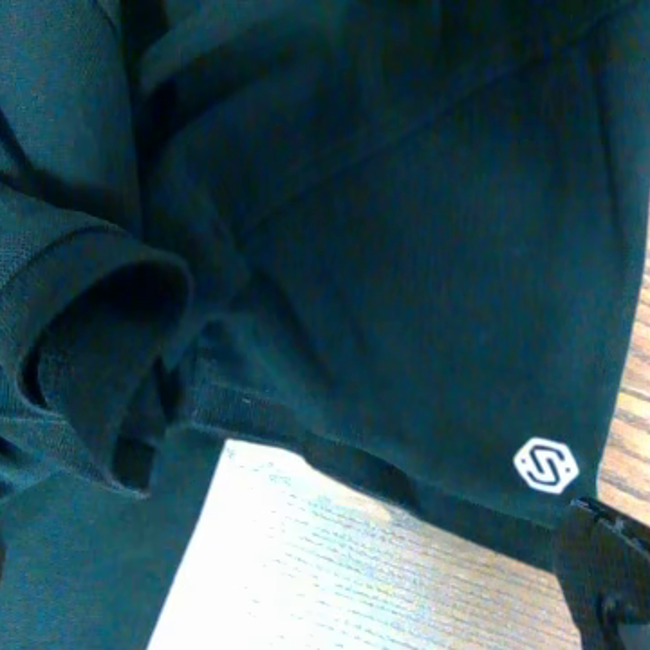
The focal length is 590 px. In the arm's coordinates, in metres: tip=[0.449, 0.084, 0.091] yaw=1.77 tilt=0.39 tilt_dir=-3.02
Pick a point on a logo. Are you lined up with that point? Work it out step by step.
Logo: pixel (542, 461)
Spot straight below the gripper: (268, 416)
Gap right in the picture: about 0.089 m
Gap up in the picture: about -0.015 m
Picture right, in the arm's axes = (cos(yaw), sin(yaw)) = (cos(1.77), sin(1.77)) = (-0.198, 0.980)
Picture up, in the arm's axes = (-sin(yaw), cos(yaw)) = (-0.980, -0.198)
Move = gap right * picture right + gap up * picture up = 0.089 * (-0.198, 0.980) + (-0.015) * (-0.980, -0.198) = (-0.003, 0.090) m
New position = tip + move = (0.449, 0.084) + (-0.003, 0.090) = (0.446, 0.174) m
Distance to move = sqrt((-0.003)^2 + 0.090^2) = 0.090 m
Lined up (within 0.02 m)? 0.090 >= 0.02, so no
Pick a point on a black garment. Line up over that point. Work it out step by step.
Black garment: pixel (242, 219)
Spot straight below the gripper: (268, 416)
Gap right in the picture: about -0.008 m
Gap up in the picture: about 0.061 m
Picture right, in the arm's axes = (cos(yaw), sin(yaw)) = (cos(1.77), sin(1.77)) = (-0.198, 0.980)
Picture up, in the arm's axes = (-sin(yaw), cos(yaw)) = (-0.980, -0.198)
Move = gap right * picture right + gap up * picture up = -0.008 * (-0.198, 0.980) + 0.061 * (-0.980, -0.198) = (-0.058, -0.020) m
New position = tip + move = (0.449, 0.084) + (-0.058, -0.020) = (0.391, 0.064) m
Distance to move = sqrt((-0.058)^2 + (-0.020)^2) = 0.061 m
Lined up before moving (within 0.02 m)? 0.061 >= 0.02, so no
